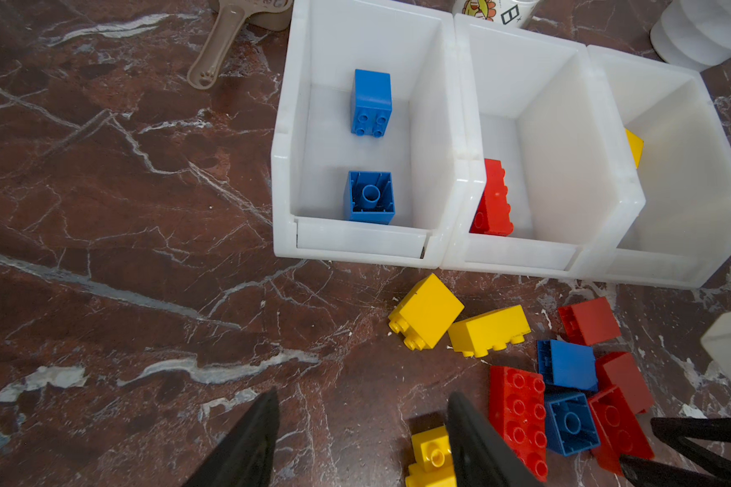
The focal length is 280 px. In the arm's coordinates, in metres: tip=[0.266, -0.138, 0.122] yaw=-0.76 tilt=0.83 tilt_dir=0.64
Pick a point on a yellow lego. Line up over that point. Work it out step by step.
Yellow lego: pixel (431, 463)
Going straight down, the gripper lands at: (330, 383)
Error right in the image ≈ 0.065 m
Error up in the image ≈ -0.043 m
Image right, in the arm's axes = (cos(yaw), sin(yaw)) = (cos(-0.76), sin(-0.76)) = (0.725, -0.689)
Image up, in the arm's axes = (-sin(yaw), cos(yaw)) = (0.689, 0.725)
Move = error right × image right + error up × image up = 0.065 × (0.725, -0.689) + (-0.043) × (0.689, 0.725) = (0.017, -0.076) m
Target = tip + move = (0.266, -0.138) + (0.017, -0.076) = (0.283, -0.214) m
Length of the move = √(0.017² + (-0.076)²) = 0.078 m
Lined up already (within 0.02 m)? 0.078 ≥ 0.02, so no
